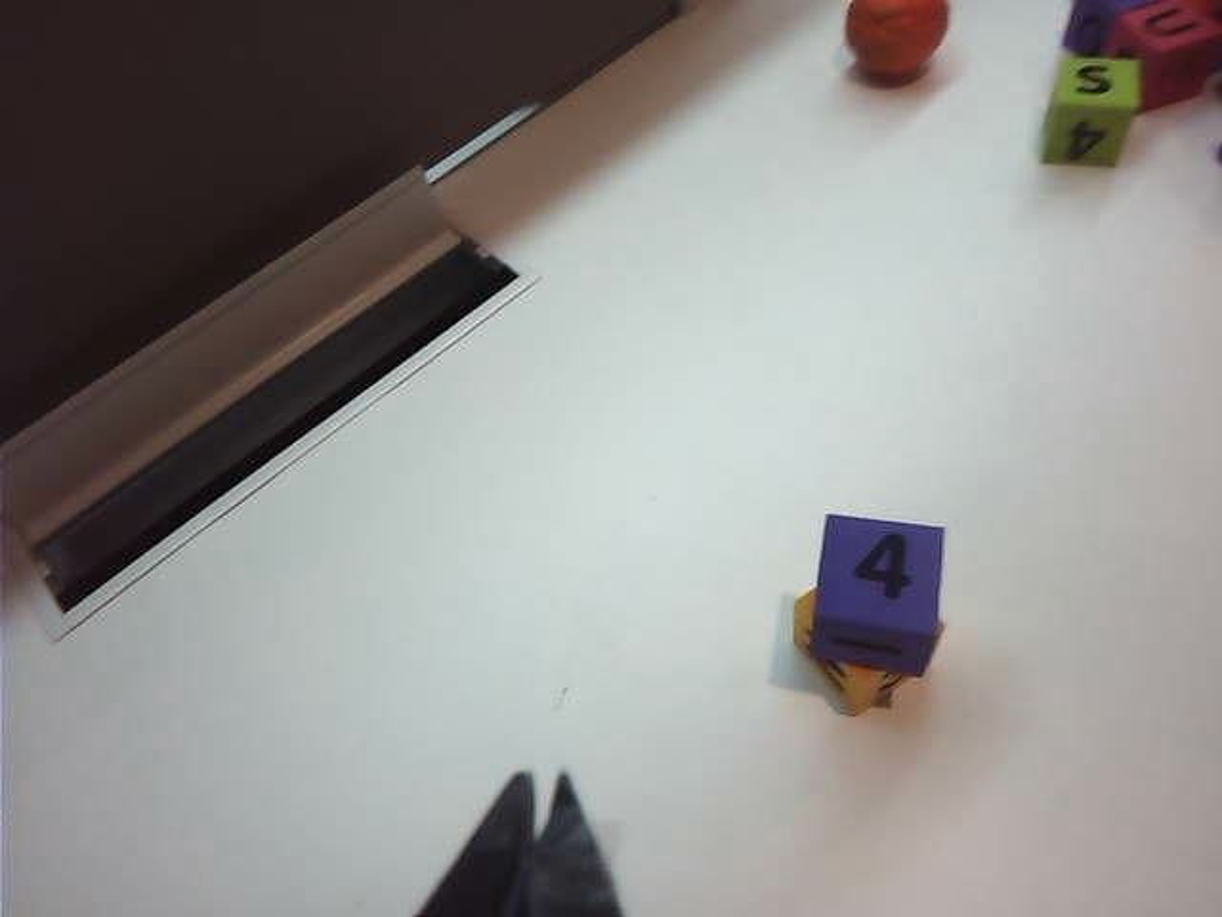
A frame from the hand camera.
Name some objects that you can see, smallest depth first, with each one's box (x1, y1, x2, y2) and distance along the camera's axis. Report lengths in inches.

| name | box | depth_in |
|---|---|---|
| purple cube | [810, 516, 943, 674] | 14.5 |
| green cube | [1043, 57, 1140, 166] | 23.1 |
| red cube | [1106, 0, 1222, 111] | 23.7 |

